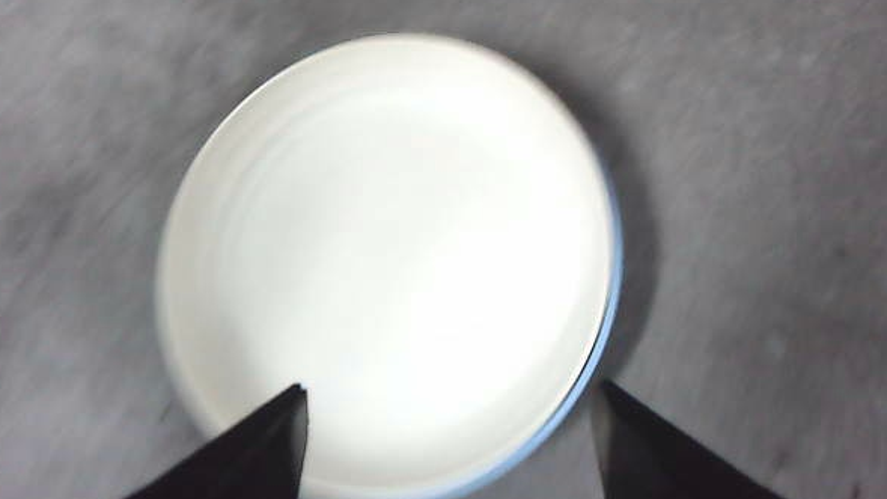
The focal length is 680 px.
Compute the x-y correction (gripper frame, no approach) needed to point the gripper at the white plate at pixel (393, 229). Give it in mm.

left by 26; down by 37

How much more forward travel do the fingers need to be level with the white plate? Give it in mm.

193

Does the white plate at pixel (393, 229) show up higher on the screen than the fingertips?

yes

